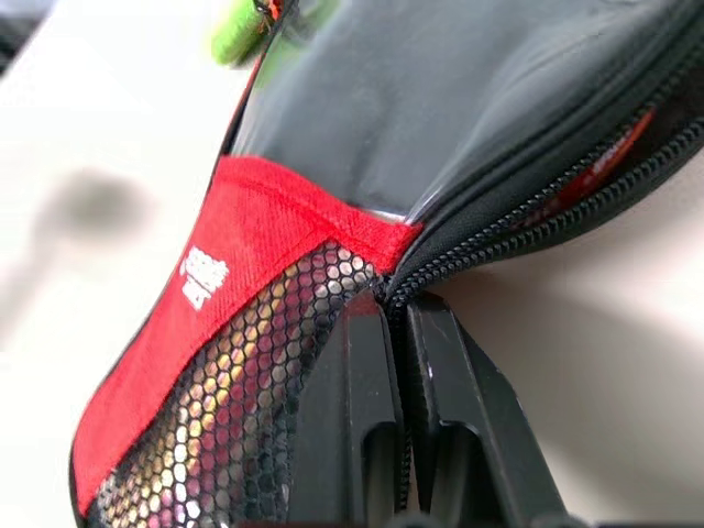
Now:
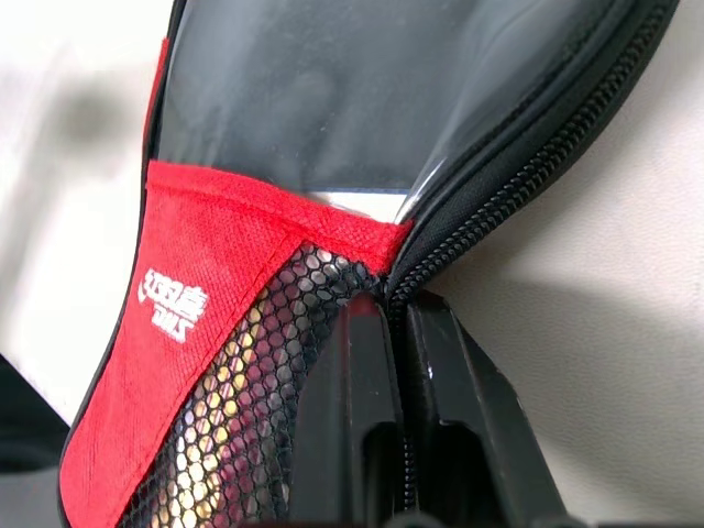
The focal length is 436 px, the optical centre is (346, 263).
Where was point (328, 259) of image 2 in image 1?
moved
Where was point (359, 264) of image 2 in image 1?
moved
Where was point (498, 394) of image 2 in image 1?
on the gripper
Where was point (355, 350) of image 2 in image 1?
on the gripper
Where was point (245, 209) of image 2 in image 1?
moved
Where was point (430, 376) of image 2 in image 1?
on the gripper
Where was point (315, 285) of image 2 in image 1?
moved
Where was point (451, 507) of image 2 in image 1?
on the gripper
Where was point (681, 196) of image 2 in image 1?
out of view
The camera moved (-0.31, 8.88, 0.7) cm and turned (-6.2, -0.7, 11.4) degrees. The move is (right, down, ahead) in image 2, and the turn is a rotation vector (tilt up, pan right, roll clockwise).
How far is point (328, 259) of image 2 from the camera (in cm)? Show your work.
Match in image 1: it moved, so can't triangulate
Depth ≈ 9.7 cm
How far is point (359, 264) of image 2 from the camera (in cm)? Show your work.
Match in image 1: it moved, so can't triangulate
Depth ≈ 9.1 cm
